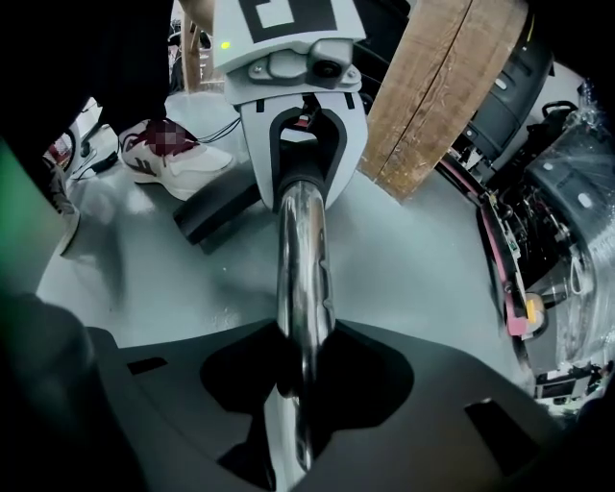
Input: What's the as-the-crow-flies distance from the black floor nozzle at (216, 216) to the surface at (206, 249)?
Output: Straight-line distance, the black floor nozzle at (216, 216) to the surface at (206, 249): 2.2 in.
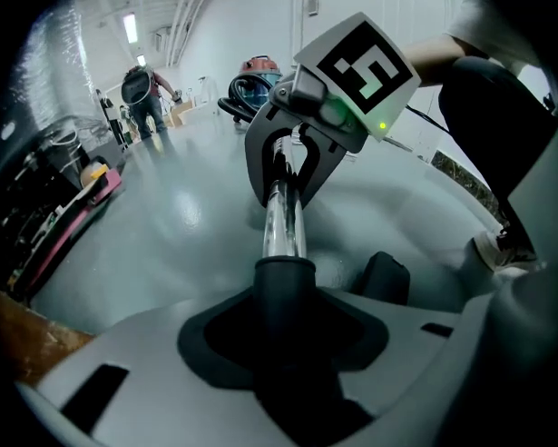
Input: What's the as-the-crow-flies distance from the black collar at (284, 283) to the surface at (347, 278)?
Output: Straight-line distance, the black collar at (284, 283) to the surface at (347, 278): 4.2 in.
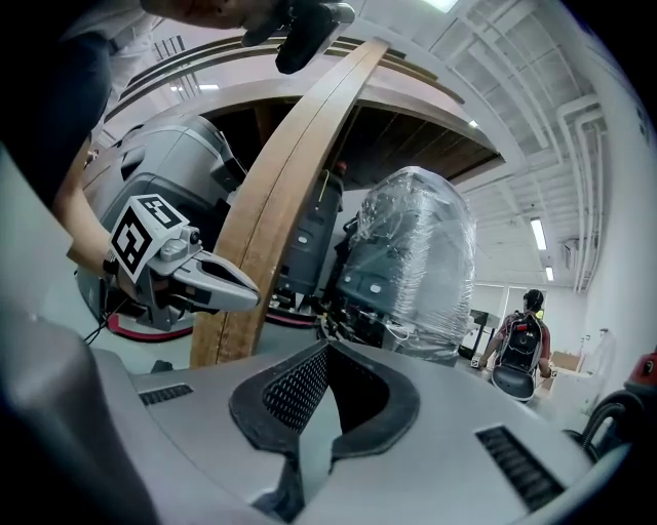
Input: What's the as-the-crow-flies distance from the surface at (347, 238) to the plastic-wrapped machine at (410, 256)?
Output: Straight-line distance, the surface at (347, 238) to the plastic-wrapped machine at (410, 256): 40.0 in.
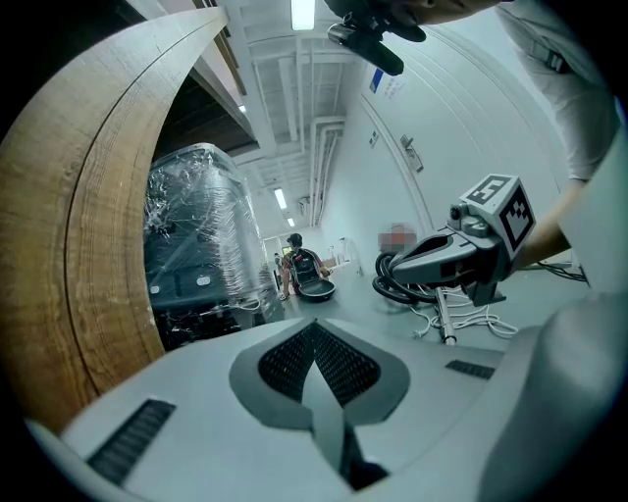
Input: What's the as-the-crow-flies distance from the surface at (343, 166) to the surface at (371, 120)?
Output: Straight-line distance, the surface at (343, 166) to the surface at (371, 120): 48.6 in.
